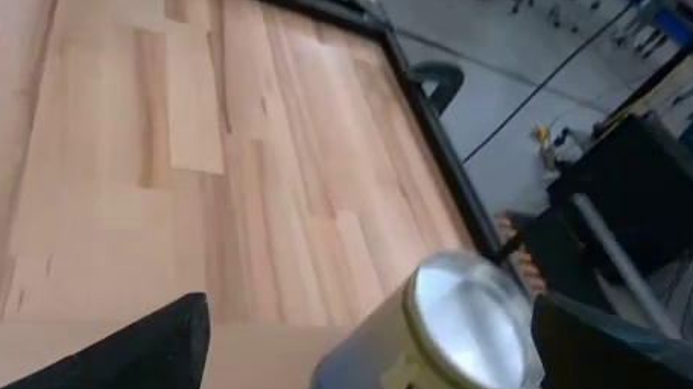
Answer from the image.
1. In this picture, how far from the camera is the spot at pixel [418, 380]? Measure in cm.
19.2
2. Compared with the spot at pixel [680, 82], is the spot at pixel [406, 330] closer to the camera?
yes
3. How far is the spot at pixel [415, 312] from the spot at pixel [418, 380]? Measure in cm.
2.8
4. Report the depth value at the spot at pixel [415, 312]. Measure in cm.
19.1
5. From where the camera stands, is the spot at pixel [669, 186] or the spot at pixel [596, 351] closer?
spot at pixel [596, 351]
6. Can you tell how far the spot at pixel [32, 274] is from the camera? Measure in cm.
26.6
